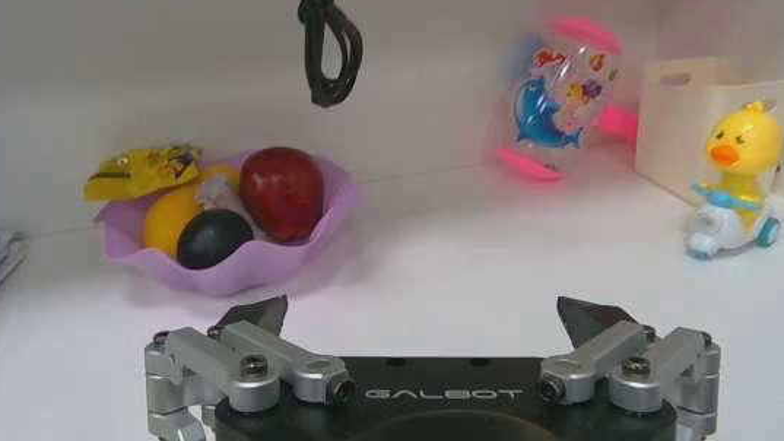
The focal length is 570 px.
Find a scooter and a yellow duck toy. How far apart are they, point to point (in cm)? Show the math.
Scooter: pixel (716, 227), depth ~ 46.3 cm
Yellow duck toy: pixel (745, 142), depth ~ 44.6 cm
Offset across the image ~ 7.0 cm
Depth offset = 46.3 - 44.6 = 1.7 cm
Total distance = sqrt(offset across the image**2 + depth offset**2) = sqrt(7.0**2 + 1.7**2) = 7.2 cm
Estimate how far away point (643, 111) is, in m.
0.62
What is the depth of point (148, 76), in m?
0.54
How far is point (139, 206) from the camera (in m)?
0.49
